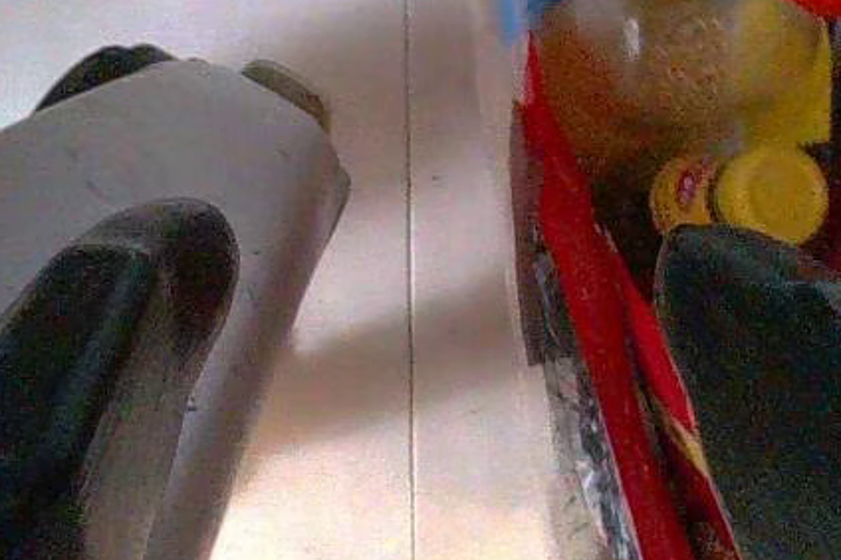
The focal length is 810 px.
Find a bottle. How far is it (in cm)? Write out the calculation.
Pixel: (766, 189)
Opposite edges: (654, 184), (826, 198)
Size in the image = √((826 − 654)² + (198 − 184)²) = 173 px
Real size ≈ 5.1 cm
Depth = focal length × real size ÷ size in the image = 810 × 5.1 ÷ 173 = 23.9 cm
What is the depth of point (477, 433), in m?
0.602
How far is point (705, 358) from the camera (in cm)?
9.2
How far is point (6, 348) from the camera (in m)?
0.067
